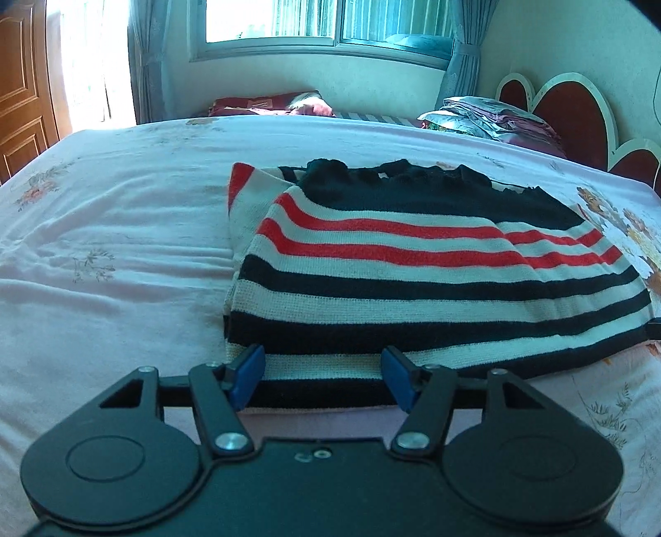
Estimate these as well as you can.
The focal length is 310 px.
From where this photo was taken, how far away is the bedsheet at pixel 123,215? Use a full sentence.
The bedsheet at pixel 123,215 has a depth from the camera of 26.2 cm.
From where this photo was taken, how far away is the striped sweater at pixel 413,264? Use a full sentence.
The striped sweater at pixel 413,264 has a depth from the camera of 21.7 cm.
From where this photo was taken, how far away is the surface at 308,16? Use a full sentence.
The surface at 308,16 has a depth from the camera of 141.9 cm.
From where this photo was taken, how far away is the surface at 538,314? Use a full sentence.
The surface at 538,314 has a depth from the camera of 19.3 cm.
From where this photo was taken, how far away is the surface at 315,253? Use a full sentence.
The surface at 315,253 has a depth from the camera of 21.3 cm.
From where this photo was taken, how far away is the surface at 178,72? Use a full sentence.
The surface at 178,72 has a depth from the camera of 141.4 cm.
